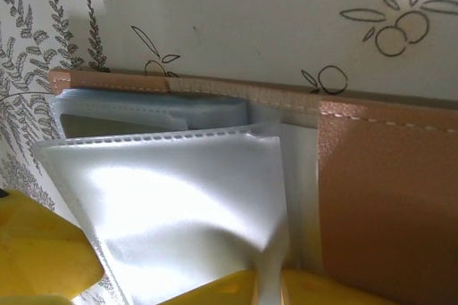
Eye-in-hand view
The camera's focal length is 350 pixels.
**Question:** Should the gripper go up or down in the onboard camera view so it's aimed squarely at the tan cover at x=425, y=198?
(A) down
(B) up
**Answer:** B

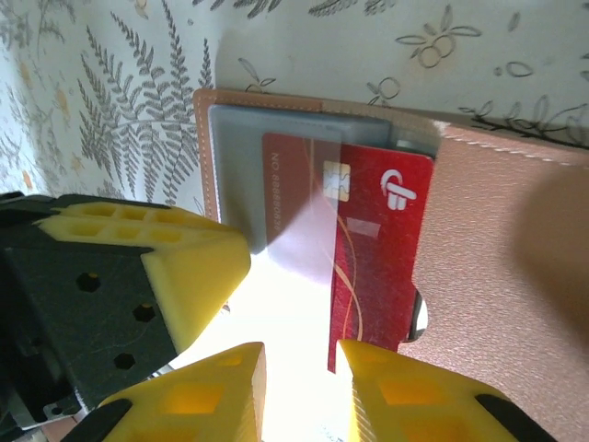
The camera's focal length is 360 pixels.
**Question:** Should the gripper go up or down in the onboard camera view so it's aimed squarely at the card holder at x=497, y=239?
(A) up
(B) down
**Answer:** A

